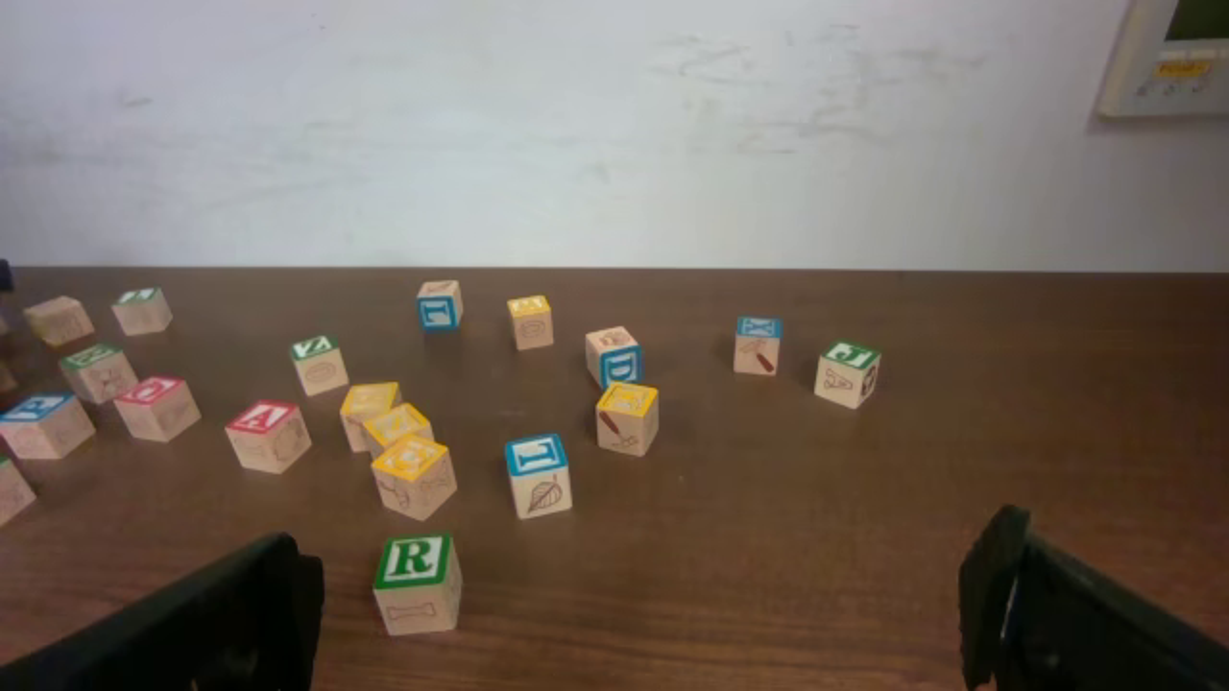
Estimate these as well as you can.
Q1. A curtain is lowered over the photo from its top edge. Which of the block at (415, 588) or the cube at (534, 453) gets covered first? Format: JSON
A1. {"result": "the cube"}

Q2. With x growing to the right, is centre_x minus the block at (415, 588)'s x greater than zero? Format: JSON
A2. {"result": "yes"}

